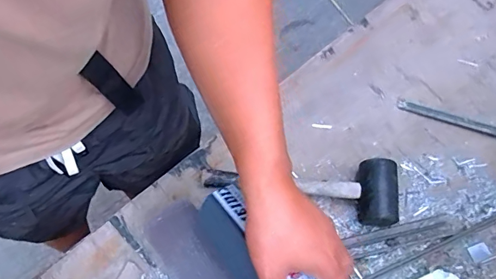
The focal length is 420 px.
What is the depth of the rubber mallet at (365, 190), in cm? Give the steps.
Edges: (203, 186), (398, 186)
Real size ≈ 30.9 cm
Size in the image = 398 - 203 = 195 px
Distance from the camera = focal length · real size / size in the image = 420 · 30.9 / 195 = 66.6 cm
